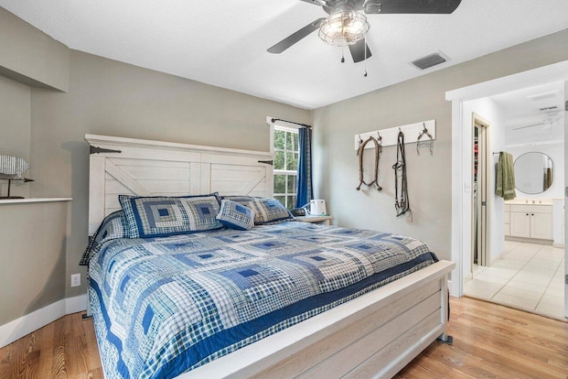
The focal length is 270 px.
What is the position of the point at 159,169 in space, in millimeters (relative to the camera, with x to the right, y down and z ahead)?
(-1309, -207, 2885)

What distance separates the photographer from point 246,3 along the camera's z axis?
1946mm

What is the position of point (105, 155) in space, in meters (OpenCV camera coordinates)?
(-1.67, -0.32, 2.56)

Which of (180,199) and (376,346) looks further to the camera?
(180,199)

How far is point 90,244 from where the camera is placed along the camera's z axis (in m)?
2.37

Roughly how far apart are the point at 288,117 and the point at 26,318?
144 inches

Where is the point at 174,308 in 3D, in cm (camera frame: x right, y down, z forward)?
(-38, 41, 94)

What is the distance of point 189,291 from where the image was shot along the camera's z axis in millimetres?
1018

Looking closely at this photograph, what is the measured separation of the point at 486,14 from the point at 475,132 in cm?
233

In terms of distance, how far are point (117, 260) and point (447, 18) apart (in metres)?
2.84

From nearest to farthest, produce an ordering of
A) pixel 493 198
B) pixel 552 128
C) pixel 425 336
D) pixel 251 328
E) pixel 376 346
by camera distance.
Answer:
pixel 251 328
pixel 376 346
pixel 425 336
pixel 493 198
pixel 552 128

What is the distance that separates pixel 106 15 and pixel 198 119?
4.45ft

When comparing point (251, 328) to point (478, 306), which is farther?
point (478, 306)

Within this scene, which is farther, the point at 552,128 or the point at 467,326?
the point at 552,128

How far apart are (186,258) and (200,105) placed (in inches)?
93.2

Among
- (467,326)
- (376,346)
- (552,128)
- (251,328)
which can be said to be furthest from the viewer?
(552,128)

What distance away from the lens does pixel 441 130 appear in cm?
303

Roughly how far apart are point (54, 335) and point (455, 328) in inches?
126

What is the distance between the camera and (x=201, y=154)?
3157 mm

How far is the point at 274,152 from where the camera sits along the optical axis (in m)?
4.12

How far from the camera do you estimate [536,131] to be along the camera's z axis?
553 cm

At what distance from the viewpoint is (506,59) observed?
8.46ft

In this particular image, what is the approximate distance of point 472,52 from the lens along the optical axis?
2.66m
